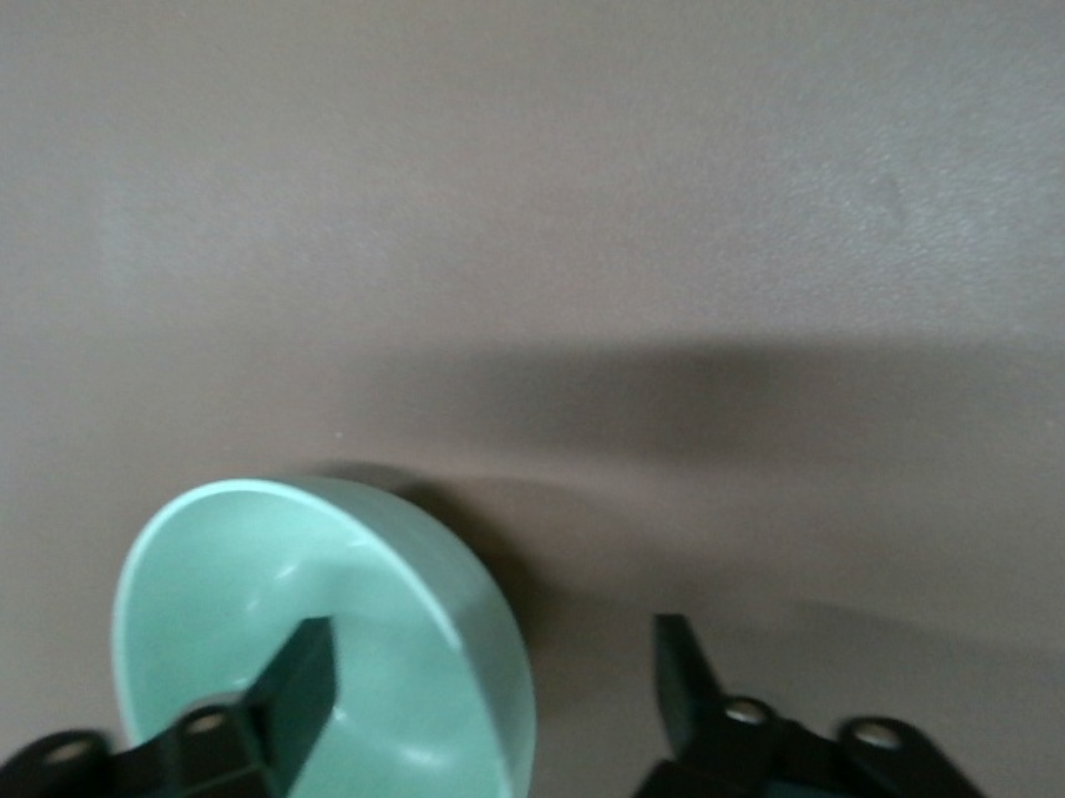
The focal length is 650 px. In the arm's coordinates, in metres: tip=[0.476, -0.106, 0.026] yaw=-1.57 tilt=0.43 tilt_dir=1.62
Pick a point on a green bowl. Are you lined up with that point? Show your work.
Green bowl: at (233, 574)
Spot straight below the gripper: (498, 631)
Error right in the image ≈ -0.104 m
Error up in the image ≈ -0.004 m
Image right, in the arm's axes = (cos(yaw), sin(yaw)) = (cos(-1.57), sin(-1.57)) = (0.001, -1.000)
Image up, in the arm's axes = (-sin(yaw), cos(yaw)) = (1.000, 0.001)
Move = error right × image right + error up × image up = -0.104 × (0.001, -1.000) + (-0.004) × (1.000, 0.001) = (-0.004, 0.104) m
Target = tip + move = (0.476, -0.106) + (-0.004, 0.104) = (0.472, -0.002) m
Length of the move = √((-0.004)² + 0.104²) = 0.104 m
Lined up (within 0.02 m)? 0.104 ≥ 0.02, so no
